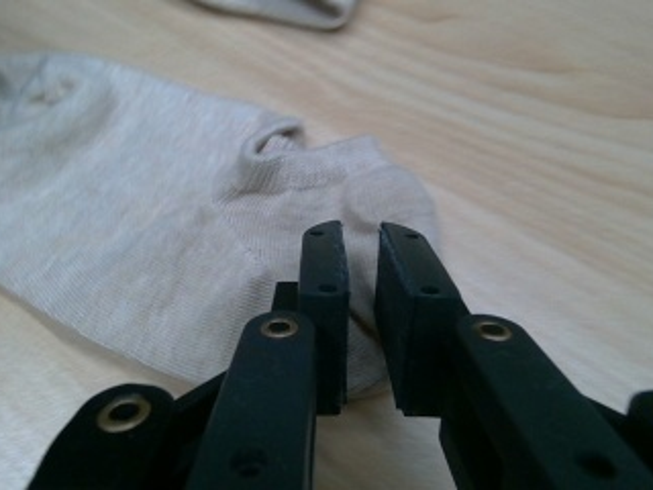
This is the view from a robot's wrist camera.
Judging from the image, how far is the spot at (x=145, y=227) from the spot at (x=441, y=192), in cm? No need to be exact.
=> 8 cm
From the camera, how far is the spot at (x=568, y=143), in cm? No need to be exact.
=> 15 cm
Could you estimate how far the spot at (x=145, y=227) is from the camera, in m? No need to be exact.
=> 0.10 m
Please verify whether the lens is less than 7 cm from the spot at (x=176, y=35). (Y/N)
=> N
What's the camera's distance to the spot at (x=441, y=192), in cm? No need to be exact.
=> 13 cm
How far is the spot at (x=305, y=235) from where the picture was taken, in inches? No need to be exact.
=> 4 in
